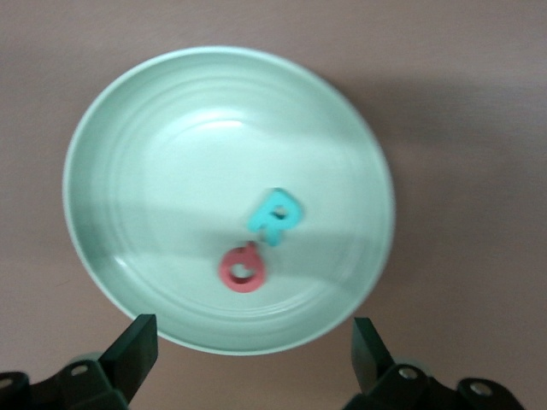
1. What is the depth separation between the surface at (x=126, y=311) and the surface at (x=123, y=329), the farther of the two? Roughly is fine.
Looks like 4 cm.
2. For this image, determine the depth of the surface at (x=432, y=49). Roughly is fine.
Depth: 18 cm.
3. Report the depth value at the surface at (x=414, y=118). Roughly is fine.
It's roughly 20 cm from the lens.
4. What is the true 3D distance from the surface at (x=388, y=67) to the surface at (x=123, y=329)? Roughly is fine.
It's about 27 cm.
